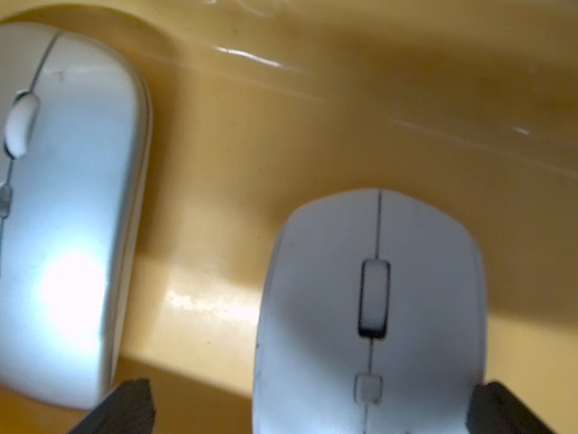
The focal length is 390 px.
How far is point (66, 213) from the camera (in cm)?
9.7
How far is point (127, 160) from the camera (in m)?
0.098
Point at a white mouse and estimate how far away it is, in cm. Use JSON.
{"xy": [372, 324], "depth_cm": 9.5}
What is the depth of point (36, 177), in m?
0.095
